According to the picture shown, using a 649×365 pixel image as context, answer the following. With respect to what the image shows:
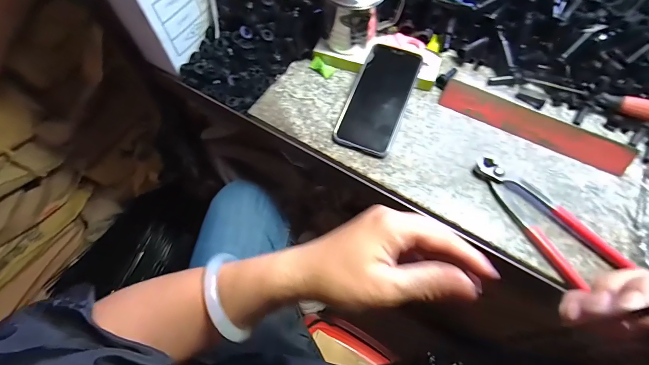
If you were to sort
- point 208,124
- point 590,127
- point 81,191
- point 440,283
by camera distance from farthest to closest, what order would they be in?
point 81,191
point 208,124
point 590,127
point 440,283

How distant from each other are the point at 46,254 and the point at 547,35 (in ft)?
4.732

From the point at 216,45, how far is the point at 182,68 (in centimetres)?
6.2

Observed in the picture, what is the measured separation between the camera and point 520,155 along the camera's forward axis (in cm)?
40.8

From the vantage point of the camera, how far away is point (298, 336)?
47.1 centimetres

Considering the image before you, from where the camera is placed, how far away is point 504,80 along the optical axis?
0.455 metres

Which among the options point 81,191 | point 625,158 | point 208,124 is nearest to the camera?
point 625,158

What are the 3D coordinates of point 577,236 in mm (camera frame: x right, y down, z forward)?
(282, 60, 358)

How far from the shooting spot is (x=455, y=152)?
413mm

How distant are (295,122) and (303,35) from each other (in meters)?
0.148

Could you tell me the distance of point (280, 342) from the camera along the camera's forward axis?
0.393 metres

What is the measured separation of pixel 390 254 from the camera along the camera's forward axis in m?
0.214

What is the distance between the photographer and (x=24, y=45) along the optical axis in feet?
2.250

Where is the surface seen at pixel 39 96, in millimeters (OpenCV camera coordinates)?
(-678, -205, 765)

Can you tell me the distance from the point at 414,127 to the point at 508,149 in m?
0.122

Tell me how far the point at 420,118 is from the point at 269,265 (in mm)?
300

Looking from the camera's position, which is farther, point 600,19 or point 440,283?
point 600,19

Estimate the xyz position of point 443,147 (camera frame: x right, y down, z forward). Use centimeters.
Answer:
(15.4, -4.5, 41.5)

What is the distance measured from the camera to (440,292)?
0.651ft

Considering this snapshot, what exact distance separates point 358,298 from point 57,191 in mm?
1171

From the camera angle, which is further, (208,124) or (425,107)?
(208,124)

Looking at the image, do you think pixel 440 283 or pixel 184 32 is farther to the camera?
pixel 184 32

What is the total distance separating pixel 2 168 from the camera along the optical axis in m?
0.803
